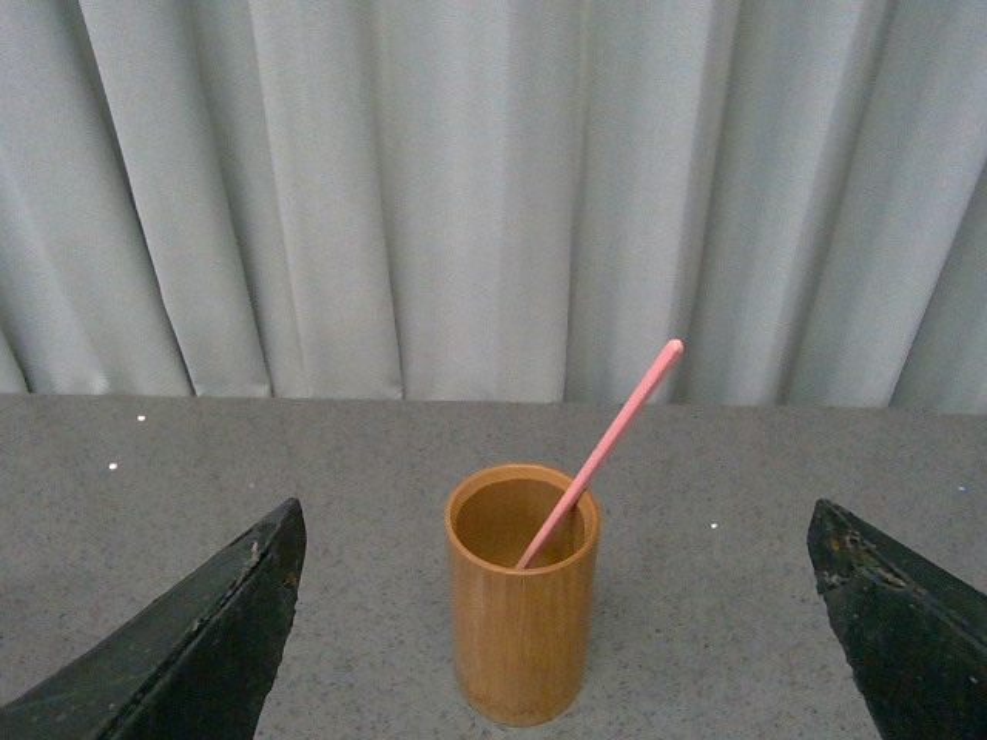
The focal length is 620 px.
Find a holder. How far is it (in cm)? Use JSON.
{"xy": [522, 617], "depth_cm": 30.3}
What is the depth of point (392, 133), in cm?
54.2
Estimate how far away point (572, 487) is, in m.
0.323
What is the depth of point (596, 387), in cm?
67.6
